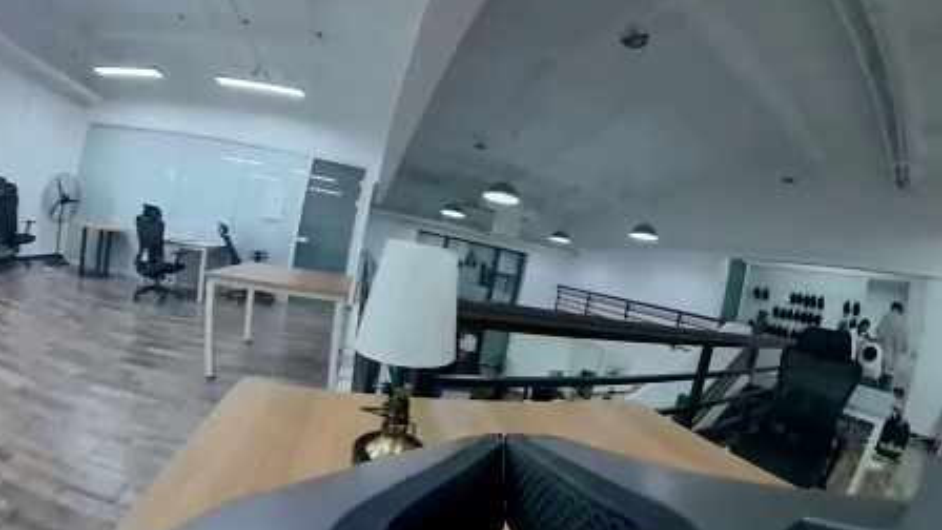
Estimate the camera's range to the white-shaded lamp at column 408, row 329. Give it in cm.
42.1 cm or so.

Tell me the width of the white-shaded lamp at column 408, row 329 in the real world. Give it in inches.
4.8 in or so.

